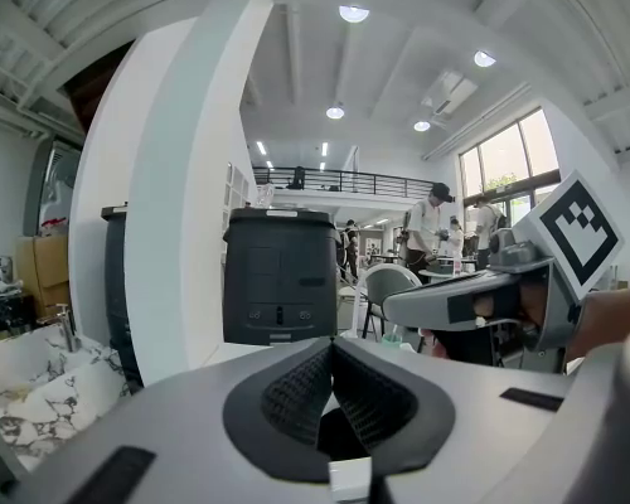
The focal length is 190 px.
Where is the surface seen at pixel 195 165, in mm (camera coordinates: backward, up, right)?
(-442, 228, -323)

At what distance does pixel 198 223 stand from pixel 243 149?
3.002 meters

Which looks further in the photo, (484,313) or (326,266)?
(326,266)

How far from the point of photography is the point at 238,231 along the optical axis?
0.832 m

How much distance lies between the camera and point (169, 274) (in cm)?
42.1

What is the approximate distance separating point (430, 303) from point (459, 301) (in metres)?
0.021

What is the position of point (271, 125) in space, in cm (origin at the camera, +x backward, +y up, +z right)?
(-553.5, 418.6, -149.8)

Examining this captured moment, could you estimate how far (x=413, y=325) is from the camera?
13.1 cm

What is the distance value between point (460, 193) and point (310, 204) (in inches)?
213.44

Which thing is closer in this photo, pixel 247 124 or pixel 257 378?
pixel 257 378

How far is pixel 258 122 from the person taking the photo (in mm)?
5462

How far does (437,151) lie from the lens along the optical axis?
5667 millimetres

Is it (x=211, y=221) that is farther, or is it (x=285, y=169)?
(x=285, y=169)

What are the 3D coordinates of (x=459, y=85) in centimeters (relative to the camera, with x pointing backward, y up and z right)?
(-313.8, 438.5, 371.8)

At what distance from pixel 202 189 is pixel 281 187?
625.7 centimetres

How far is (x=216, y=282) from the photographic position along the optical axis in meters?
0.617

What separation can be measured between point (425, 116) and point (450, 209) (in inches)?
134.20

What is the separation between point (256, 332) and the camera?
2.744 feet

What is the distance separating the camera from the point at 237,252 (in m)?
0.834

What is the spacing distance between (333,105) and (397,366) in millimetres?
6858

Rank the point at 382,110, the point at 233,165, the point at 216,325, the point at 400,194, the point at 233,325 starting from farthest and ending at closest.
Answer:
the point at 400,194 > the point at 382,110 > the point at 233,165 > the point at 233,325 > the point at 216,325

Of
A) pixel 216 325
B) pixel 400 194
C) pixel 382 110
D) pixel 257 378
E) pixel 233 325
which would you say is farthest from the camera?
pixel 400 194

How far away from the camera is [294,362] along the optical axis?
0.266ft
